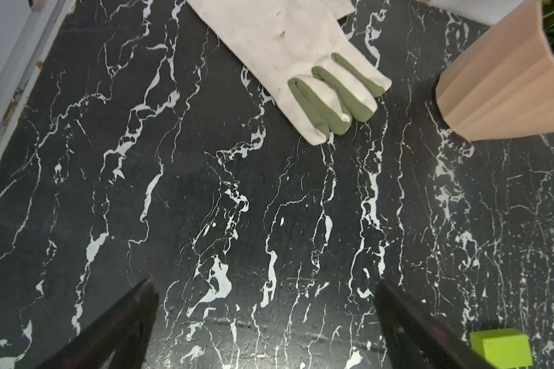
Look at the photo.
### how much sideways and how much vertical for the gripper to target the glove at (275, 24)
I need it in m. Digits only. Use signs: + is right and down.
[0.007, -0.109]

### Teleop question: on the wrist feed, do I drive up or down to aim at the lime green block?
down

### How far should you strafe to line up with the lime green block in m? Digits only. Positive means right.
0.250

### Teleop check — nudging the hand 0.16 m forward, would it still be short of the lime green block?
no

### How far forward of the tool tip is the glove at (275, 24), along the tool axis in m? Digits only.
0.274

